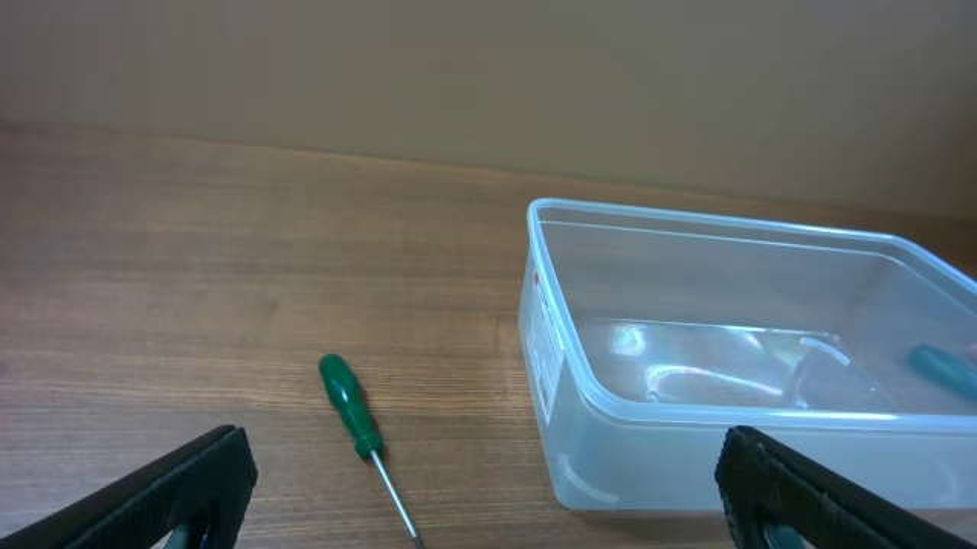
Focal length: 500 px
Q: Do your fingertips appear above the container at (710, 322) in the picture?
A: No.
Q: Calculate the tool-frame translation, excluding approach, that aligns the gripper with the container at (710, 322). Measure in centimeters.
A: Go 17.9 centimeters to the right and 13.9 centimeters down.
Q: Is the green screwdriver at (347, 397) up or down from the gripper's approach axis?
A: You'd move down.
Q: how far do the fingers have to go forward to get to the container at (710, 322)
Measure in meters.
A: 0.275 meters along the approach axis.
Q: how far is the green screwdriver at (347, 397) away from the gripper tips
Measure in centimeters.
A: Estimated at 20.9 centimeters.
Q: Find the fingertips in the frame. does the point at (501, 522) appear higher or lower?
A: In the frame, the point at (501, 522) appears lower than the fingertips.
